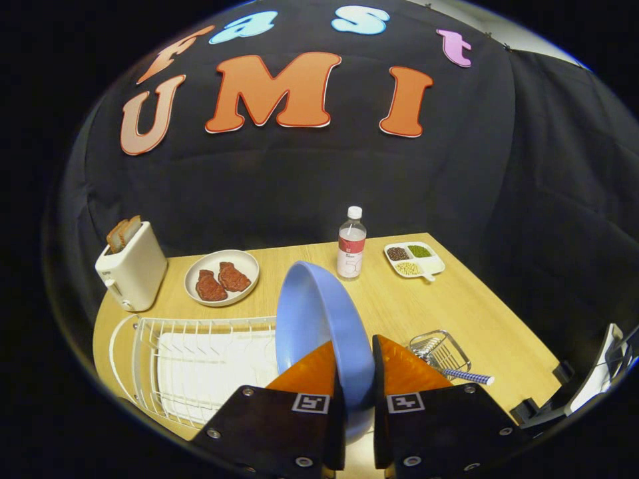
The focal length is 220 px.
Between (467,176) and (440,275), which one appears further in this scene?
(467,176)

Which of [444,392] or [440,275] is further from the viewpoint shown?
[440,275]

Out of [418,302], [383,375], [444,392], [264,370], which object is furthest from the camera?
[418,302]

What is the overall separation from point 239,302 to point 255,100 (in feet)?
1.849

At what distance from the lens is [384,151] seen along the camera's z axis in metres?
0.584

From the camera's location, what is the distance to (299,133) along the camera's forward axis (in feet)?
1.717

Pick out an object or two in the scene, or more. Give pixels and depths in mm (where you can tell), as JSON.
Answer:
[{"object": "wire basket", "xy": [439, 352]}, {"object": "white dish rack", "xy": [191, 366]}, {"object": "spoon", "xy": [468, 377]}, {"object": "bench", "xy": [484, 312], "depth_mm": 367}]

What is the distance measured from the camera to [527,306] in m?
0.565

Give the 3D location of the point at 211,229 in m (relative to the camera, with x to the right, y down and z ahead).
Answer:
(-0.348, -0.040, 0.636)

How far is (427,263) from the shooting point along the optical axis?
0.529m

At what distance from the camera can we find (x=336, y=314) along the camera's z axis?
0.372 feet

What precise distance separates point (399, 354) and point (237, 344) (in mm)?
326

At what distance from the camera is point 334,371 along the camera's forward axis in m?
0.090

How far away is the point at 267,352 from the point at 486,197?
99.8cm

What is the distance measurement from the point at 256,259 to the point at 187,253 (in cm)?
31.5

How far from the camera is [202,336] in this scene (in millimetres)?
329

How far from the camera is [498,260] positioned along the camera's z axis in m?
0.761

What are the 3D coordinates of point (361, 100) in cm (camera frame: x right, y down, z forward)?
(9.5, -44.6, 48.2)
